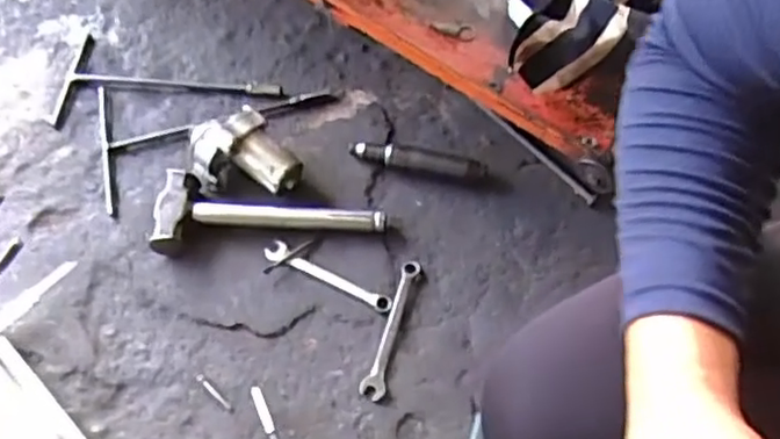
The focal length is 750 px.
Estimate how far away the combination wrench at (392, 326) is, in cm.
81.6
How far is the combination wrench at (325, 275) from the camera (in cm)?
84.7
